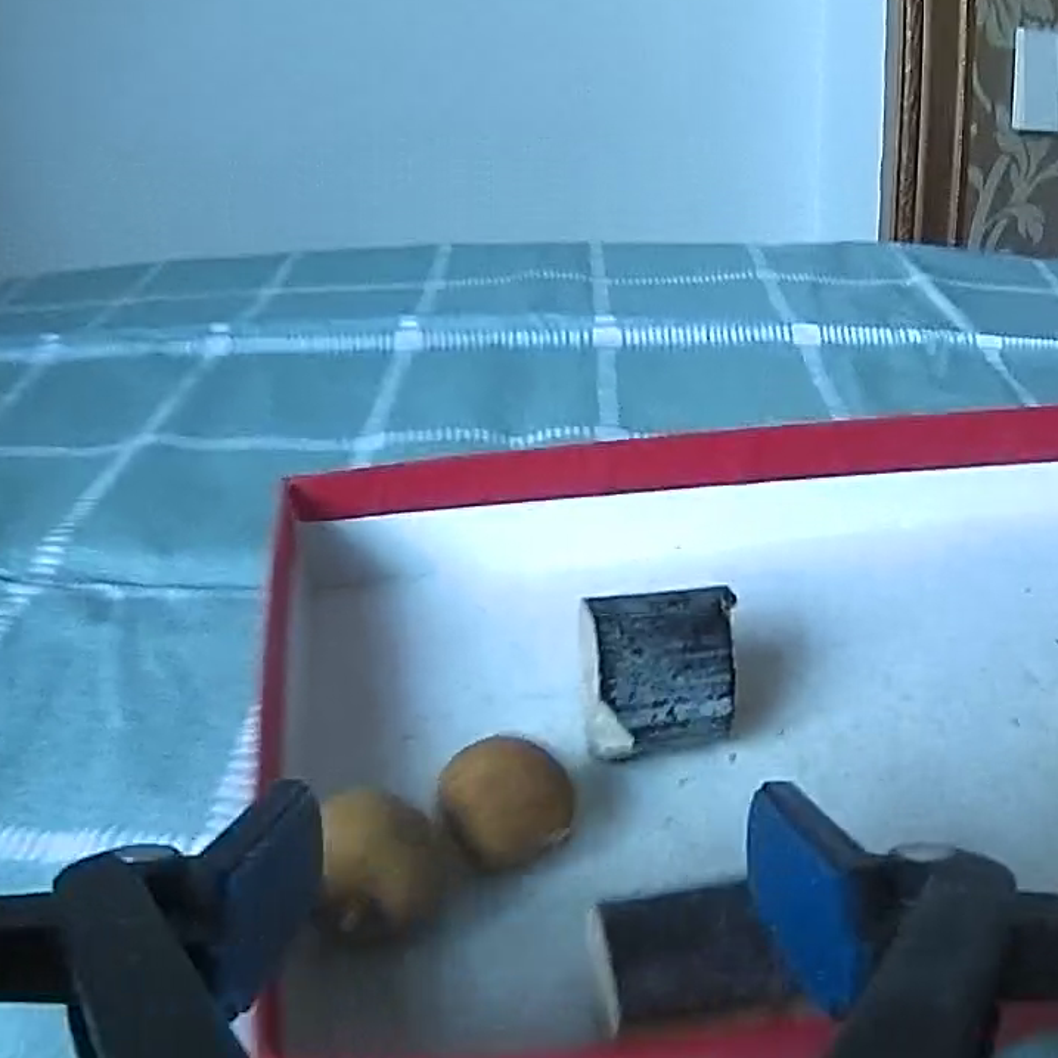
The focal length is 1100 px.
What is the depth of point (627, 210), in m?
0.84
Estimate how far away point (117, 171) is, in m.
0.73
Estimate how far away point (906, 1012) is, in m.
0.07
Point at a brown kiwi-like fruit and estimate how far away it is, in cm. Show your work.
Location: (508, 801)
Edge pixels: (470, 746), (542, 854)
Size in pixels = sqrt((542 - 470)^2 + (854 - 746)^2) = 130 px
True size ≈ 2.4 cm
Depth = focal length * true size / size in pixels = 1100 * 2.4 / 130 = 20.3 cm
